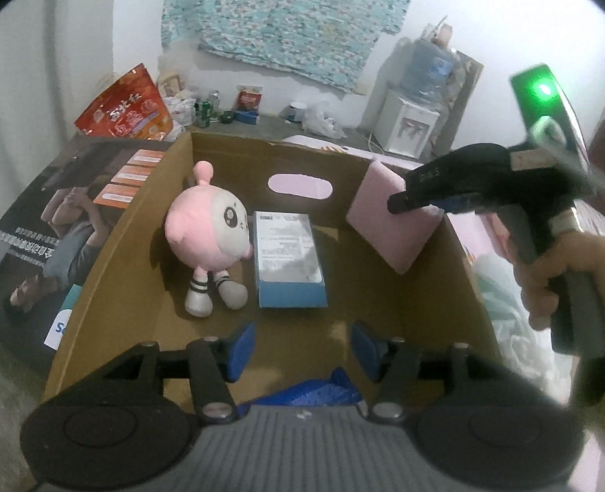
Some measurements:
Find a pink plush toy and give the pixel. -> (208, 235)
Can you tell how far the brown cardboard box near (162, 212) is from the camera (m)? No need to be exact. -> 0.25 m
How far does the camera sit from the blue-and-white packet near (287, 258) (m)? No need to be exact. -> 0.31 m
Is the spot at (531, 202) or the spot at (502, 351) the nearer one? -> the spot at (531, 202)
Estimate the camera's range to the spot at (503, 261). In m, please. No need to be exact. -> 0.26 m
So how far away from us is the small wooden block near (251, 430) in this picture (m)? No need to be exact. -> I can't tell, because I don't see any small wooden block.
